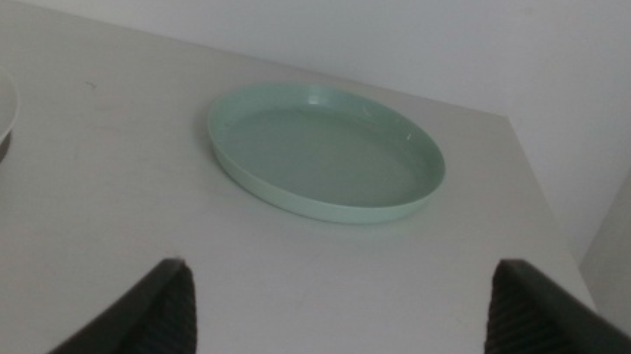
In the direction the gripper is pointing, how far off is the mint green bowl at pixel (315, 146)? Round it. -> 38 cm or so.
